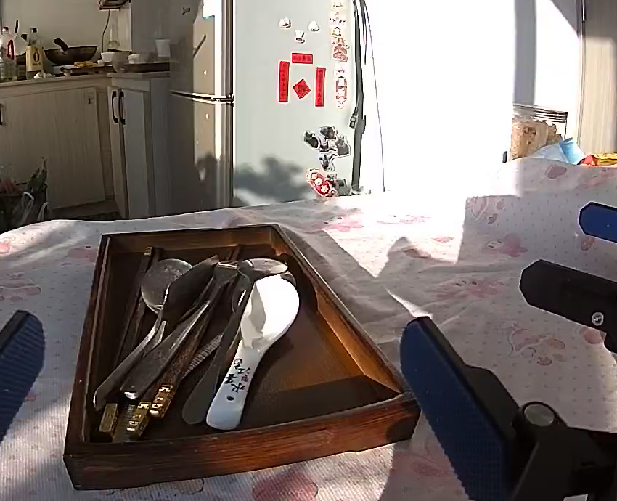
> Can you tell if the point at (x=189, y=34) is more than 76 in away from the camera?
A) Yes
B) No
B
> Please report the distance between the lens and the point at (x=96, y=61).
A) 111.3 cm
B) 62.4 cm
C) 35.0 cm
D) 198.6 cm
D
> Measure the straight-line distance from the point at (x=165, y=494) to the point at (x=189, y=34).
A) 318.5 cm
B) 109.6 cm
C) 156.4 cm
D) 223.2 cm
B
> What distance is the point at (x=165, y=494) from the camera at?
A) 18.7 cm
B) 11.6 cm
A
